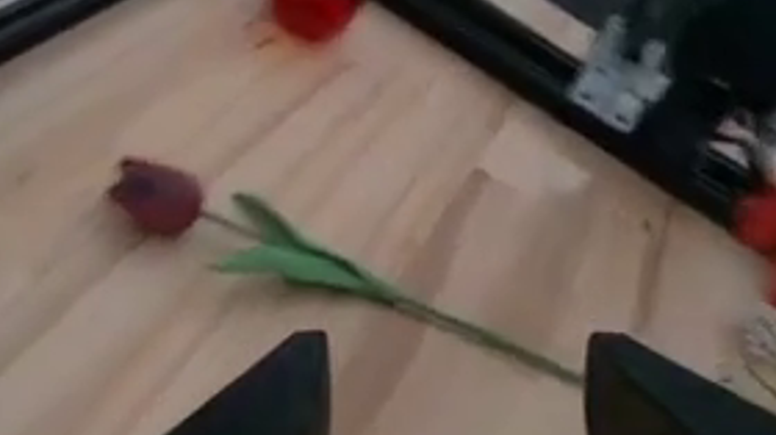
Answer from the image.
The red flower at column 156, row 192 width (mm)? About 45mm
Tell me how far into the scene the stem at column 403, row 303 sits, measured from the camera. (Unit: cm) About 49.7cm
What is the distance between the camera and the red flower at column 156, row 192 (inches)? About 17.6in
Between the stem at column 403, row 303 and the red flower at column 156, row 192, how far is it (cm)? About 14.6cm
